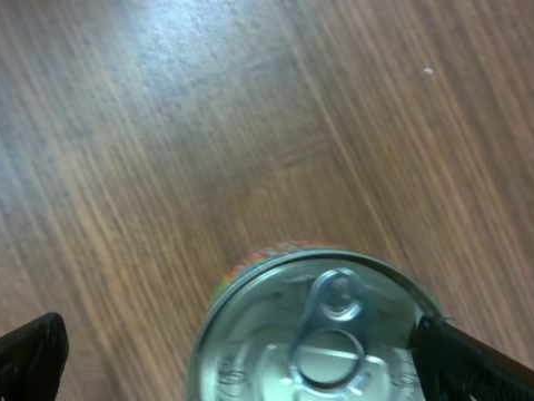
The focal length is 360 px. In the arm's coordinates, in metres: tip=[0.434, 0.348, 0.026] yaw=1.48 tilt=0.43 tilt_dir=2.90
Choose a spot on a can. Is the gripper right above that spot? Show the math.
Can: at (316, 312)
Going straight down, the gripper lands at: (237, 322)
Gap right in the image ≈ 0.022 m
Gap up in the image ≈ 0.003 m
Image right, in the arm's axes = (cos(yaw), sin(yaw)) = (cos(1.48), sin(1.48)) = (0.091, 0.996)
Image up, in the arm's axes = (-sin(yaw), cos(yaw)) = (-0.996, 0.091)
Move = gap right · image right + gap up · image up = 0.022 · (0.091, 0.996) + 0.003 · (-0.996, 0.091) = (-0.001, 0.022) m
Goal = tip + move = (0.434, 0.348) + (-0.001, 0.022) = (0.433, 0.370) m
Distance to move = √((-0.001)² + 0.022²) = 0.022 m
Lined up (within 0.02 m)? 0.022 ≥ 0.02, so no
